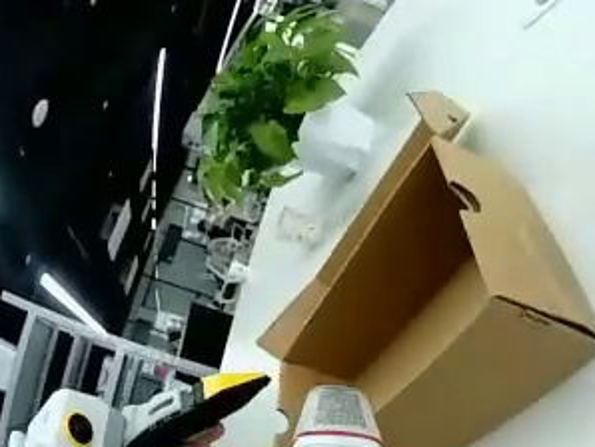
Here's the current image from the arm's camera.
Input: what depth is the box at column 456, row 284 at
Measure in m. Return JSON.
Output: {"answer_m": 0.34}
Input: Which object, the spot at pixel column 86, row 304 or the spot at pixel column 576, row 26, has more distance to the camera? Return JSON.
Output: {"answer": "spot at pixel column 86, row 304"}
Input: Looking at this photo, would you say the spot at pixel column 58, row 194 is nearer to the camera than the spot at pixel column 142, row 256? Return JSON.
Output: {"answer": true}
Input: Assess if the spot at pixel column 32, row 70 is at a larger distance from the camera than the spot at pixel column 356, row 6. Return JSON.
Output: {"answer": false}
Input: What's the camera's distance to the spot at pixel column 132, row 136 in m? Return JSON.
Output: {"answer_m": 5.01}
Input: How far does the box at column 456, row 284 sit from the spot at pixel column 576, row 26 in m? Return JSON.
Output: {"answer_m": 0.26}
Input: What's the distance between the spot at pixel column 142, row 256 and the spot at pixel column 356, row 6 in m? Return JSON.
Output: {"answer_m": 4.54}
